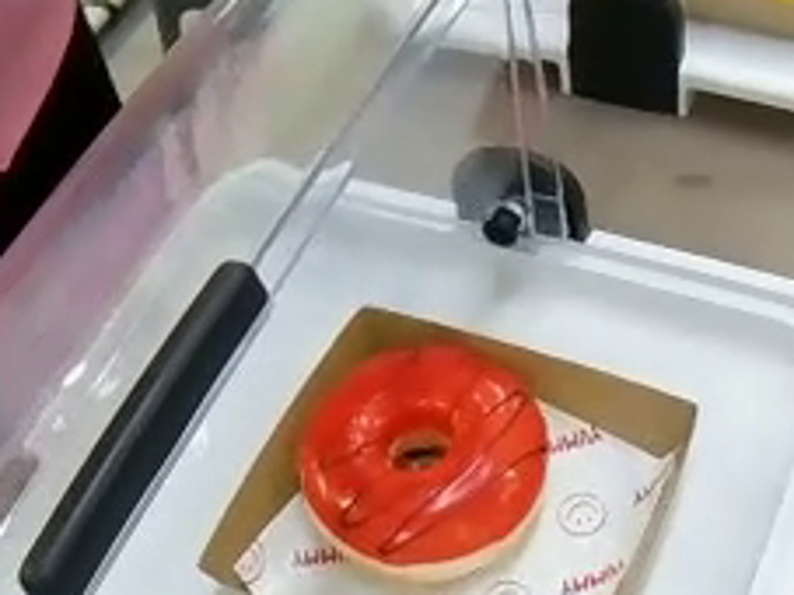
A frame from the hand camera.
Query: the red-glazed donut broader than 5.2 cm
[a] Yes [b] No
Result: [a]
Query: distance camera the red-glazed donut
[a] 47.2 cm [b] 25.3 cm [c] 7.3 cm [d] 13.6 cm
Result: [a]
